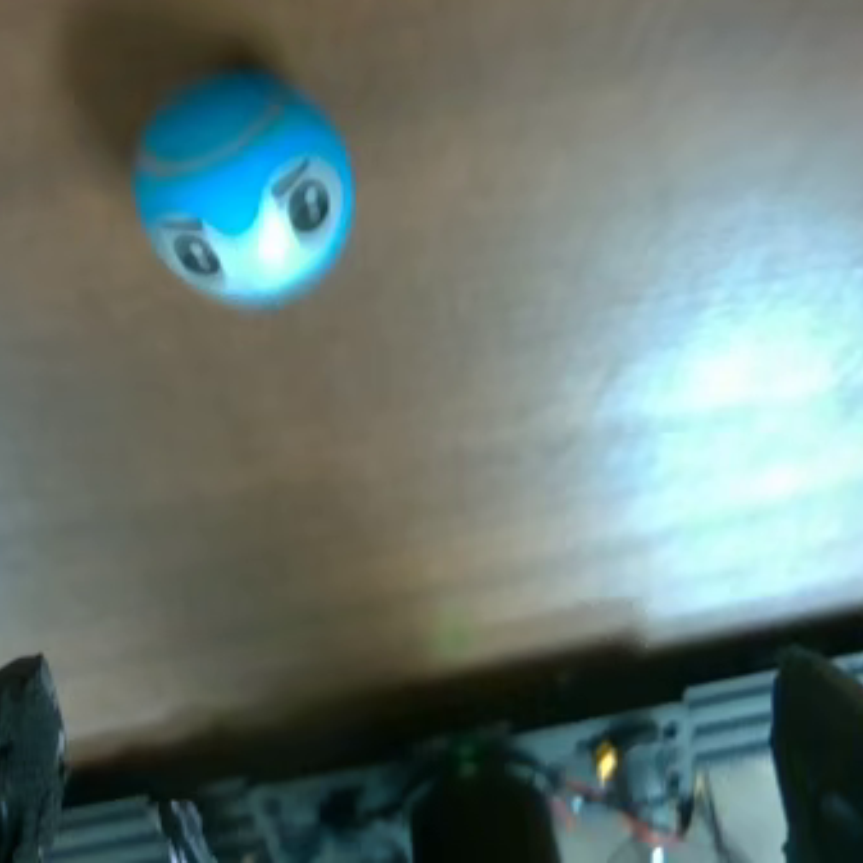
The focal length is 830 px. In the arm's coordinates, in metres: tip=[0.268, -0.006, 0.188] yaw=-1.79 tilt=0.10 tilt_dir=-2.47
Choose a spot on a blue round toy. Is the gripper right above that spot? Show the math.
Blue round toy: at (239, 162)
Where the gripper would land: (350, 219)
Error right in the picture ≈ -0.027 m
Error up in the picture ≈ 0.031 m
Picture right, in the arm's axes = (cos(yaw), sin(yaw)) = (cos(-1.79), sin(-1.79)) = (-0.217, -0.976)
Picture up, in the arm's axes = (-sin(yaw), cos(yaw)) = (0.976, -0.217)
Move = error right × picture right + error up × picture up = -0.027 × (-0.217, -0.976) + 0.031 × (0.976, -0.217) = (0.036, 0.020) m
Target = tip + move = (0.268, -0.006) + (0.036, 0.020) = (0.304, 0.014) m
Distance to move = √(0.036² + 0.020²) = 0.041 m
Lined up (within 0.02 m)? 0.041 ≥ 0.02, so no
